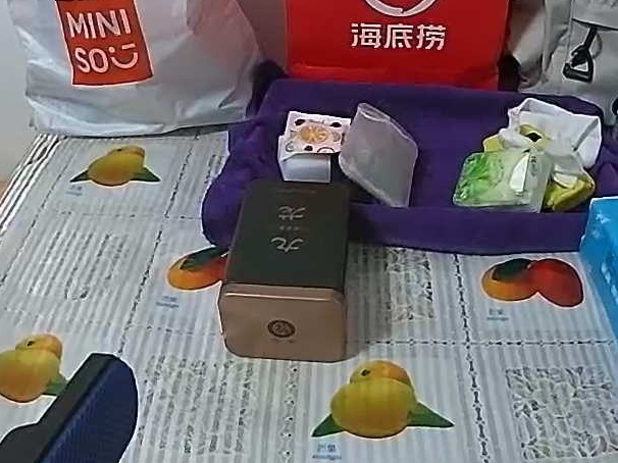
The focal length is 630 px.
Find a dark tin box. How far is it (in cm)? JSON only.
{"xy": [287, 270], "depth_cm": 39.3}
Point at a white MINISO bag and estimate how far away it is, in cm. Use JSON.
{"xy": [105, 10], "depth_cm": 49.5}
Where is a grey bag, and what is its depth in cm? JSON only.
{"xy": [569, 36], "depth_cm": 64.5}
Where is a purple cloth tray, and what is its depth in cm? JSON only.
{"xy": [472, 224], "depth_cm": 49.3}
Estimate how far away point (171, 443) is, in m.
0.349
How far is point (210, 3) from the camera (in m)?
0.546
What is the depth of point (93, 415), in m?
0.091
